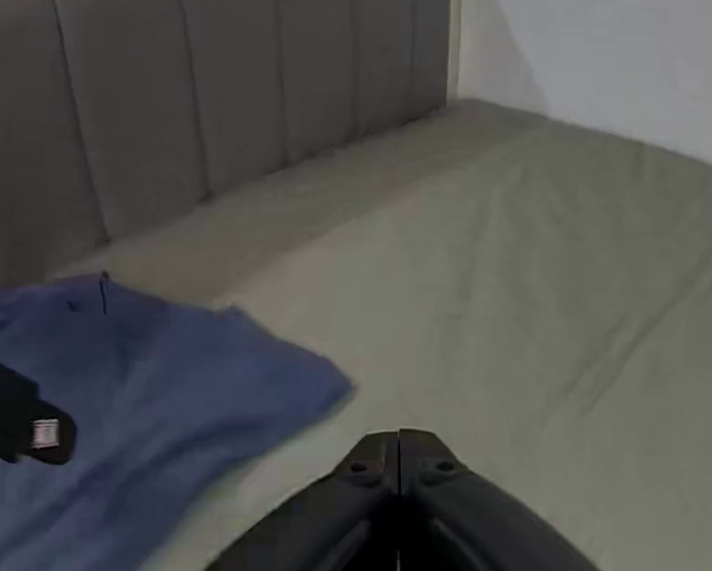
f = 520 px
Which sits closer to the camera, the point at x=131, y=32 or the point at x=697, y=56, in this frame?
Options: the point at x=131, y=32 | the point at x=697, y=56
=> the point at x=131, y=32
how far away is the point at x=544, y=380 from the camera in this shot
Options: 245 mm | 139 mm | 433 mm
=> 433 mm
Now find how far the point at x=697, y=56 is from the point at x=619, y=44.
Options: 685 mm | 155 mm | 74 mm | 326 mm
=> 155 mm
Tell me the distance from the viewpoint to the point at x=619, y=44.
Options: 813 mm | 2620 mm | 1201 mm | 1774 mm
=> 813 mm
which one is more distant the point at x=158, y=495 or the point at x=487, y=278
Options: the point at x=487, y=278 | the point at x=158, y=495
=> the point at x=487, y=278
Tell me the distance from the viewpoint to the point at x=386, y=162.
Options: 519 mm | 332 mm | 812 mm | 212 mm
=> 812 mm
